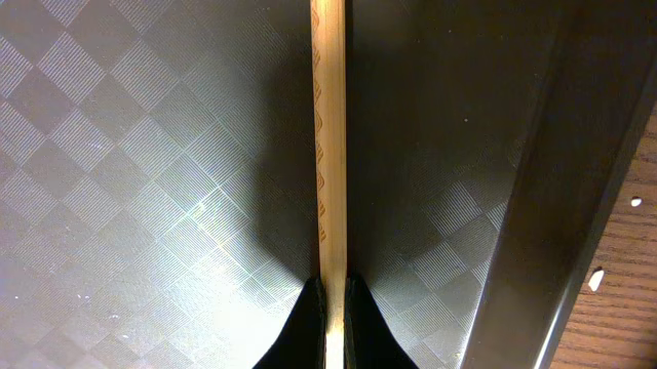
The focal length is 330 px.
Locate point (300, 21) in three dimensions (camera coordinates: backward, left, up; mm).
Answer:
(-76, 6, 37)

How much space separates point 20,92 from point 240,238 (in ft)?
0.216

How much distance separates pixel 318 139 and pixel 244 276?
0.152 feet

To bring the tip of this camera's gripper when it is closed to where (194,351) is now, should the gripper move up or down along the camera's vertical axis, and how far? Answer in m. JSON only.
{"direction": "down", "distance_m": 0.019}

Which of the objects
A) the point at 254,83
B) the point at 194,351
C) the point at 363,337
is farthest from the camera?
the point at 194,351

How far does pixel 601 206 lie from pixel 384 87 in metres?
0.061

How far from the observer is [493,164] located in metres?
0.085

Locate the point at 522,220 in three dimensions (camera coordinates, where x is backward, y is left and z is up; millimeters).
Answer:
(-88, -52, -10)

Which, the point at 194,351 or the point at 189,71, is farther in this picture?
the point at 194,351

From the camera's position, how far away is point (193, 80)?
0.081m

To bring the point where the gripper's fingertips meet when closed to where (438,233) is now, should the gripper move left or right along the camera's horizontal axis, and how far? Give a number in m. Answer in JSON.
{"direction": "right", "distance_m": 0.031}

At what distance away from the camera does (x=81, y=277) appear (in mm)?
99

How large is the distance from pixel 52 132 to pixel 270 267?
67 mm

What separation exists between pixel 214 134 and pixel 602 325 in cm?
12.7

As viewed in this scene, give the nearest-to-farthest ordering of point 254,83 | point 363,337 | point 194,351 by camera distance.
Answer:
point 363,337 → point 254,83 → point 194,351

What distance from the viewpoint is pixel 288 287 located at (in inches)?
3.86

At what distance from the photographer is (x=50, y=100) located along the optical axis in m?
0.083

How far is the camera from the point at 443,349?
0.340 feet

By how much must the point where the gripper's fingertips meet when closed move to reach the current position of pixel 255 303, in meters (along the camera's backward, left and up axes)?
(-0.005, 0.021, -0.002)

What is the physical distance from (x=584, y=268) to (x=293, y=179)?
0.081 metres

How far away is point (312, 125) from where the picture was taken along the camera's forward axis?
8.3 cm

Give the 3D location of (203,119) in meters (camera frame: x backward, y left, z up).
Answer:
(-0.084, 0.031, 0.016)

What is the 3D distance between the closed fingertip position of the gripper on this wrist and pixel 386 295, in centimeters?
1.9

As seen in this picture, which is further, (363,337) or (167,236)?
(167,236)

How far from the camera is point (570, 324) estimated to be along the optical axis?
0.101 meters

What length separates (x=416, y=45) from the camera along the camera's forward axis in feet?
0.252
